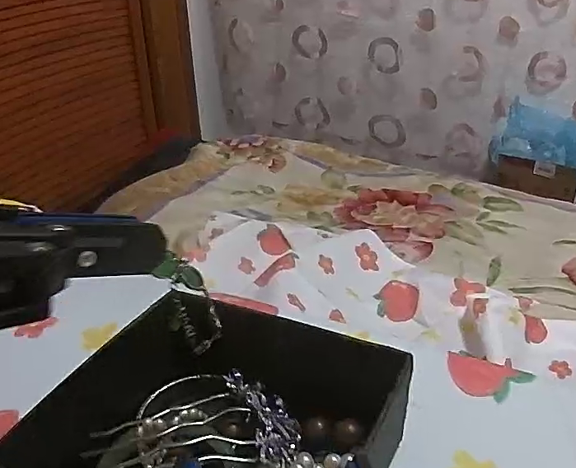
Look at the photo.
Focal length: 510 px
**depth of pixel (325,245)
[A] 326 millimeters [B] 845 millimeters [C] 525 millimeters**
B

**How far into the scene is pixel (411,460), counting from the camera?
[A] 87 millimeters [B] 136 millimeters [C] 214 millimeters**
C

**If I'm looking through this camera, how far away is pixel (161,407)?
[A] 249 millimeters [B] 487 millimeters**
A

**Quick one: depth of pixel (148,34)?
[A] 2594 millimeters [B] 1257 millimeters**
B

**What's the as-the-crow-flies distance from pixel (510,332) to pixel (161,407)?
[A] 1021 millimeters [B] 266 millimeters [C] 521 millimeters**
C

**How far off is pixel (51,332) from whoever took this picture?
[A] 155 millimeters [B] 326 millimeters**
B

